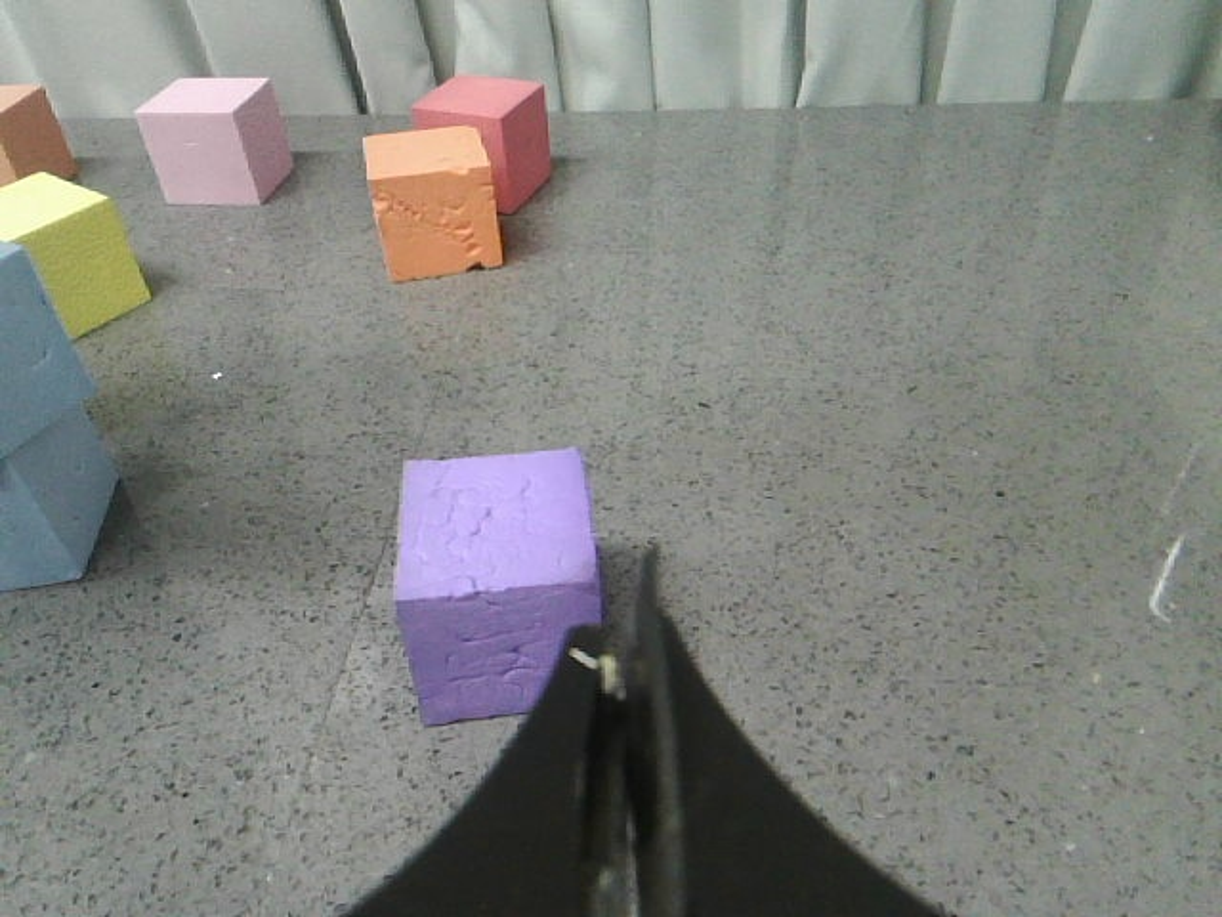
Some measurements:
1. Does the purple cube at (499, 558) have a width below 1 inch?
no
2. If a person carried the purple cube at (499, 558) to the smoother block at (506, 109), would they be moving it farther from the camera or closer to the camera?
farther
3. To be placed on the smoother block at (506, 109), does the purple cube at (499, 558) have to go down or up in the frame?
up
